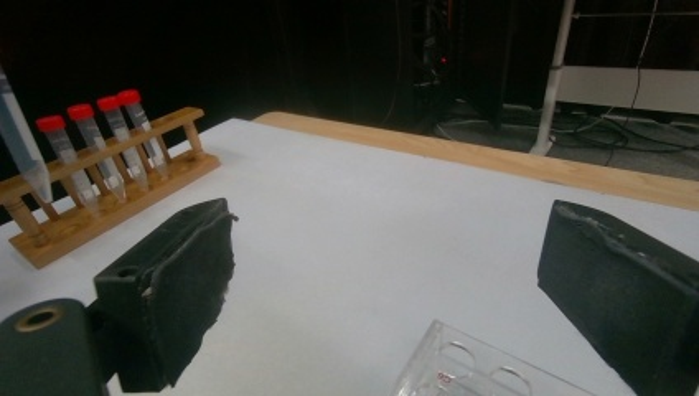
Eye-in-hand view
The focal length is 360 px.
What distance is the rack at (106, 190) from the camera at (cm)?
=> About 45.5 centimetres.
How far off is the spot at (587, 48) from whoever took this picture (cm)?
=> About 158.2 centimetres.
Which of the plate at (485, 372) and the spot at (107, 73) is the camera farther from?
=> The spot at (107, 73).
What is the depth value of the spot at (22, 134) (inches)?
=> About 10.1 inches.
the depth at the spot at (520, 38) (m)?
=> About 1.788 metres.
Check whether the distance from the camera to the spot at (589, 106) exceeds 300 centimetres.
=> No.
